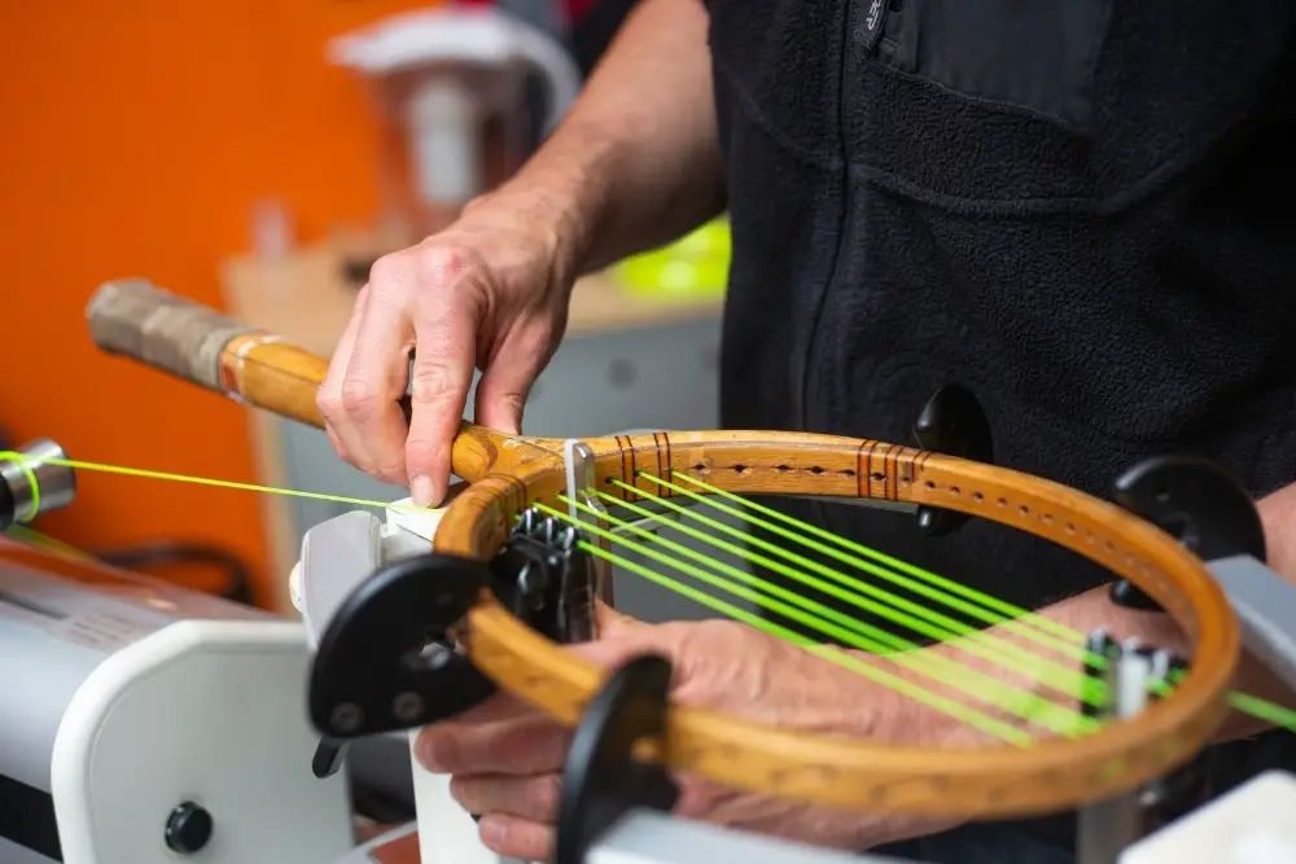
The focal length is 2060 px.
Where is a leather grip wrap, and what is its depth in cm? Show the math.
Pixel: (162, 330)
Edges: (90, 303), (220, 351)
Span in the image = sqrt((220 - 90)^2 + (351 - 303)^2) = 139 px
Real span: about 8.0 cm
Distance = focal length * real span / span in the image = 2060 * 8.0 / 139 = 118.6 cm
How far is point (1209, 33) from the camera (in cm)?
94.8
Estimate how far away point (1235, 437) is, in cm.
104.3
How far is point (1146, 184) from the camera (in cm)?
99.1
